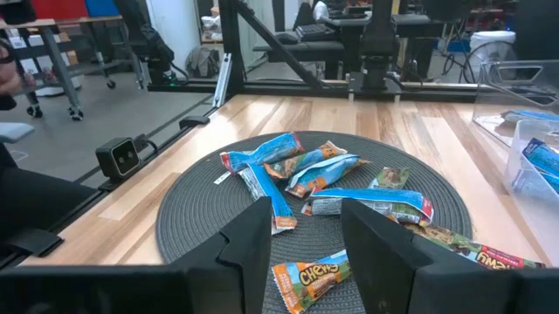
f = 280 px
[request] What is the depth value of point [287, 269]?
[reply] 0.8ft
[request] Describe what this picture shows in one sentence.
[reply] A black gripper reaches over a wooden table where several colorful wrapped snack bars lie on and around a round dark mat, with a workshop-like room behind it.
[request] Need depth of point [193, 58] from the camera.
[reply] 17.1ft
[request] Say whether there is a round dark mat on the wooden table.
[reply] Yes, a round dark mat is on the wooden table.
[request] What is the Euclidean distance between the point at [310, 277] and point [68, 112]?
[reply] 14.0ft
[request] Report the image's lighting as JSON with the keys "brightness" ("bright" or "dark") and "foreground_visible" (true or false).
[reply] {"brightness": "bright", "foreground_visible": true}
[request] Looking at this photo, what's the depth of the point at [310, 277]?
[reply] 0.8ft
